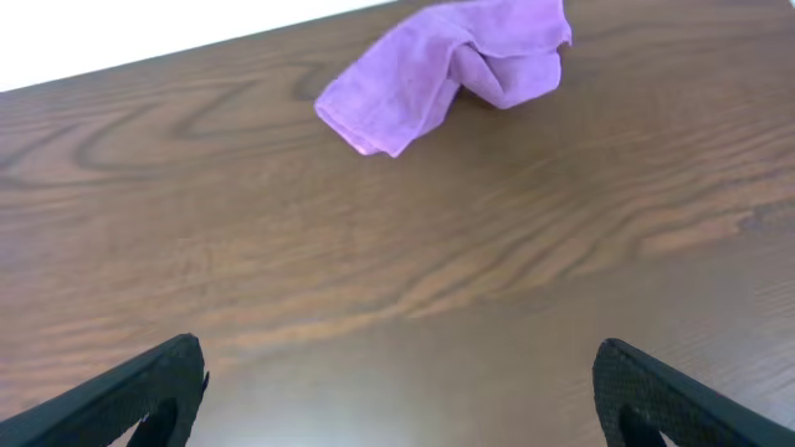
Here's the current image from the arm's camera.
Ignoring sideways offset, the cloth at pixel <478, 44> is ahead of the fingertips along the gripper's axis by 36.2 cm.
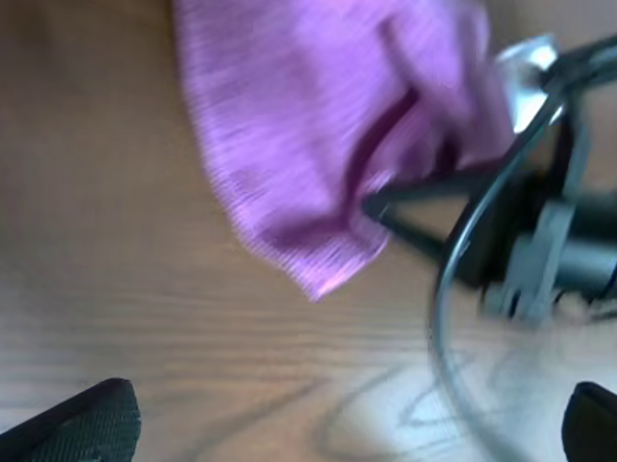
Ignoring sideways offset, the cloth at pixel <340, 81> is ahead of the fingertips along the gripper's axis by 21.2 cm.
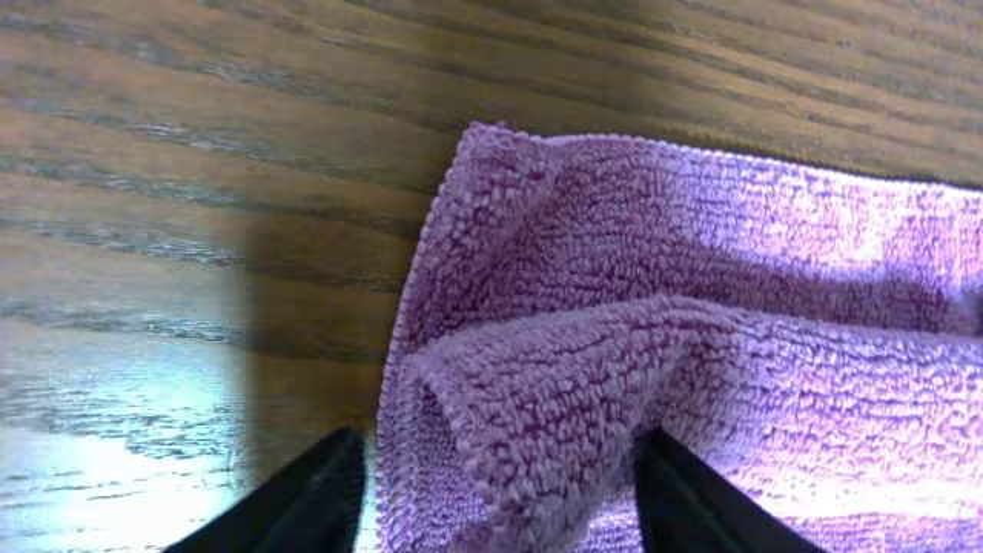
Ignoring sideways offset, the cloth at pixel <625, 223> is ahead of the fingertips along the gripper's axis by 2.8 cm.
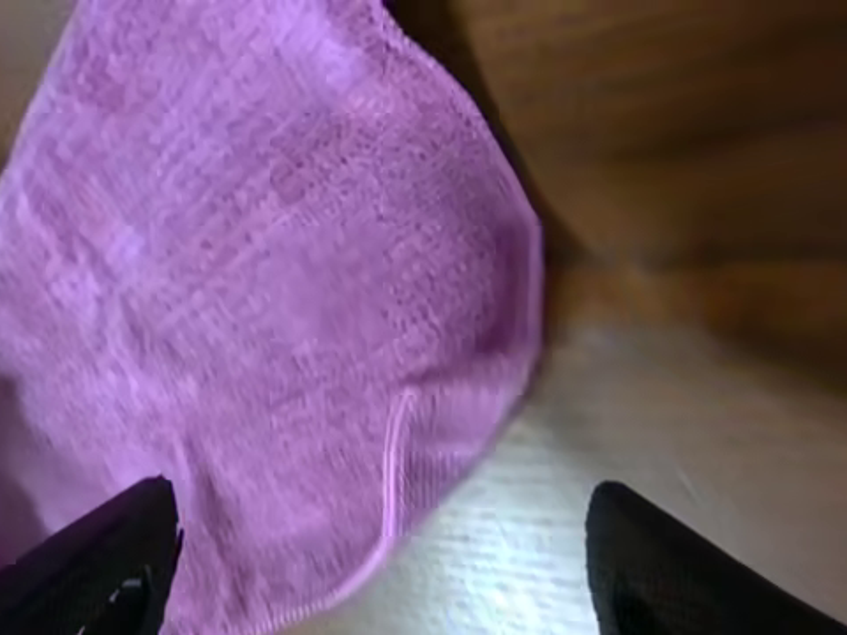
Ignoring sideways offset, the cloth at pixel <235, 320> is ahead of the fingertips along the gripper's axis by 10.1 cm.
